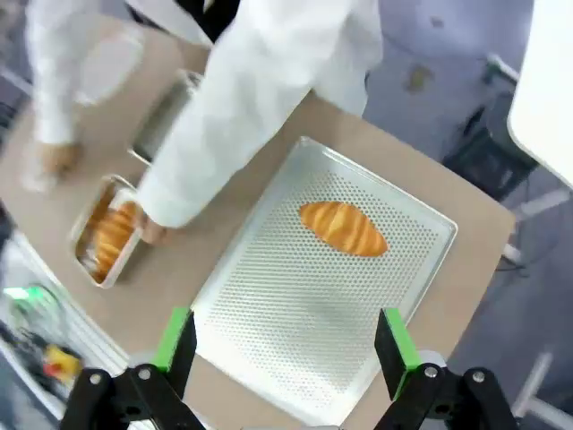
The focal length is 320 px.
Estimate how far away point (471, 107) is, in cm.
143.8
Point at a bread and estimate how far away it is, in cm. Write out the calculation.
Location: (338, 223)
Endpoints: (309, 203), (384, 253)
Size in pixels = sqrt((384 - 309)^2 + (253 - 203)^2) = 90 px
Real size: about 13.7 cm
Depth = focal length * real size / size in pixels = 320 * 13.7 / 90 = 48.7 cm
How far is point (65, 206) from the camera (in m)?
0.604
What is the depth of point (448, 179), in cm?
50.6
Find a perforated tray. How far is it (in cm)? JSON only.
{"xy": [287, 306], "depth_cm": 50.5}
